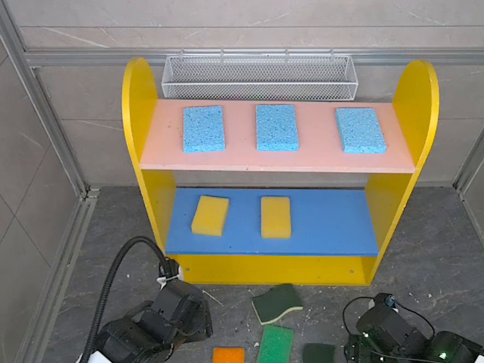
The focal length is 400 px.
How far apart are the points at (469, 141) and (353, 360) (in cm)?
77.2
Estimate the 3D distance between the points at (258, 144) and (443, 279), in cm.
64.6
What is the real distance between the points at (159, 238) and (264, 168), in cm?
30.3
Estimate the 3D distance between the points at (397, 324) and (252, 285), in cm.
45.7
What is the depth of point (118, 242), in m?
1.099
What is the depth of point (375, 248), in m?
0.898
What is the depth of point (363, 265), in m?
1.034
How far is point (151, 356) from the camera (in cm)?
52.7
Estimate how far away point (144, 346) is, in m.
0.523
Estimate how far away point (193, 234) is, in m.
0.932
